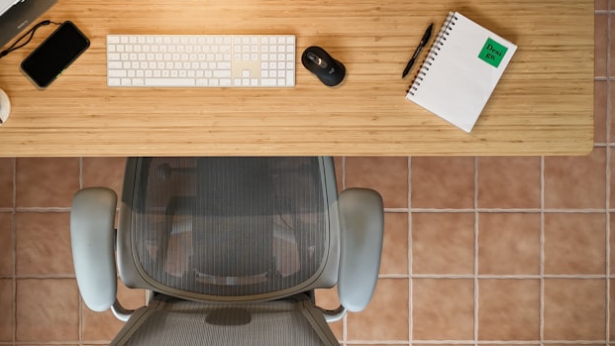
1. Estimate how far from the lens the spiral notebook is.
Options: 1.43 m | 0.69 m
1.43 m
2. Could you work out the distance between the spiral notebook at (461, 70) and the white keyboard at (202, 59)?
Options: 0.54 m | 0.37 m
0.54 m
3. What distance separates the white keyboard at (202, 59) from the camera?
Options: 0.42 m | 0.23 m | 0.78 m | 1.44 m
1.44 m
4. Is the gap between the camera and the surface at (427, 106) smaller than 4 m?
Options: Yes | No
Yes
